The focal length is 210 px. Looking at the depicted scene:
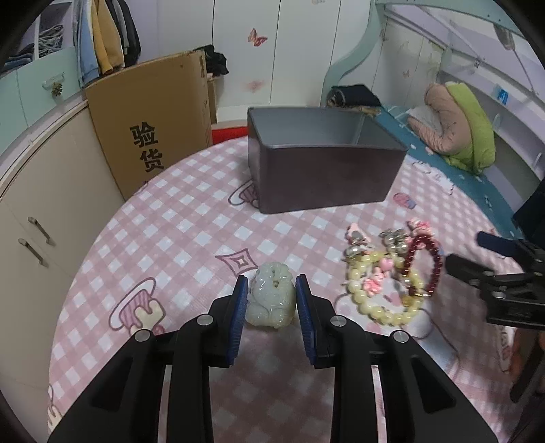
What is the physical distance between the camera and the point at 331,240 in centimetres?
17.7

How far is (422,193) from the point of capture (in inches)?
9.21

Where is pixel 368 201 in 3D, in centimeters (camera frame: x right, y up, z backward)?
(10.1, 2.9, -20.8)

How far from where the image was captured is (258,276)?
13.2 centimetres

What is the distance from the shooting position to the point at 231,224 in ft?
0.597

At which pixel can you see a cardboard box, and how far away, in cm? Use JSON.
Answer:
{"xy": [153, 116], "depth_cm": 58.8}

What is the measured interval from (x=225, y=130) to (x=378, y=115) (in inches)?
44.05

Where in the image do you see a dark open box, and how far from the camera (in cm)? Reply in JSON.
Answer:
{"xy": [320, 160], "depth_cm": 15.6}

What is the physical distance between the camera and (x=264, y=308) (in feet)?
0.393

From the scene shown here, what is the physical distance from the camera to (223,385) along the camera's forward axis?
0.100 meters

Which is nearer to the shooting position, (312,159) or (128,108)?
(312,159)

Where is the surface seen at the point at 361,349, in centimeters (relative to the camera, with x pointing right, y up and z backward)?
(3.0, -4.2, -6.0)

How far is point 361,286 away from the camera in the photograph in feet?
0.489

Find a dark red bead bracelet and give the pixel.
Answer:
(422, 262)

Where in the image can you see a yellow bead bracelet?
(378,300)

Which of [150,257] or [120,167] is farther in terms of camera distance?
[120,167]

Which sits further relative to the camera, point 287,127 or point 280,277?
point 287,127

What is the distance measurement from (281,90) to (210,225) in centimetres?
145.1

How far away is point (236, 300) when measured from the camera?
93 mm

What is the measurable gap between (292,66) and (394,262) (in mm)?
1478

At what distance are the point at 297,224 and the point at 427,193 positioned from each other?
207mm

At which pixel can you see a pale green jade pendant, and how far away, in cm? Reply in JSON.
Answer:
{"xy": [271, 295], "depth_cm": 12.3}
